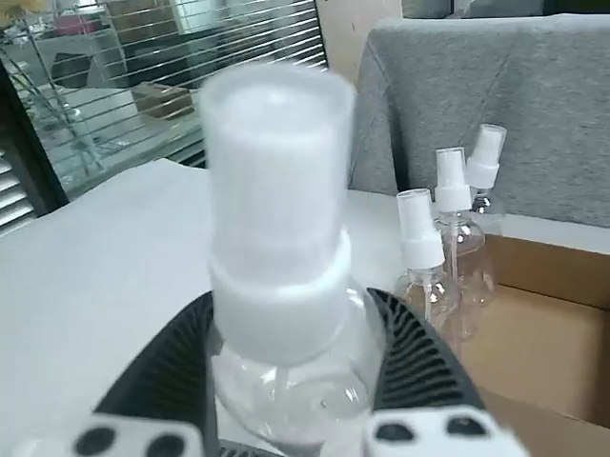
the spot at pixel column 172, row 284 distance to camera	17.6 inches
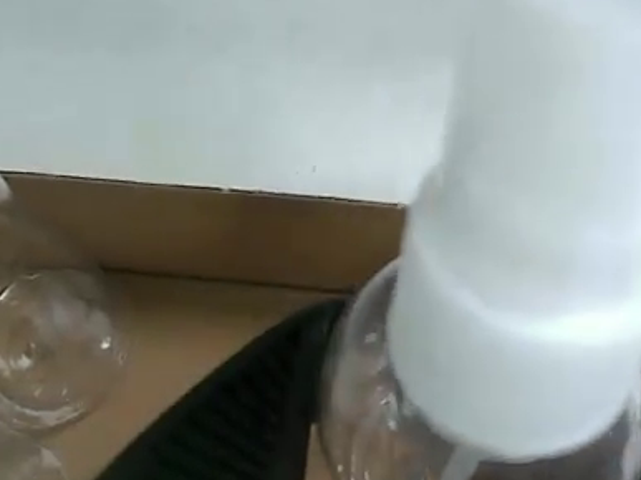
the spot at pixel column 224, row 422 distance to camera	3.9 inches
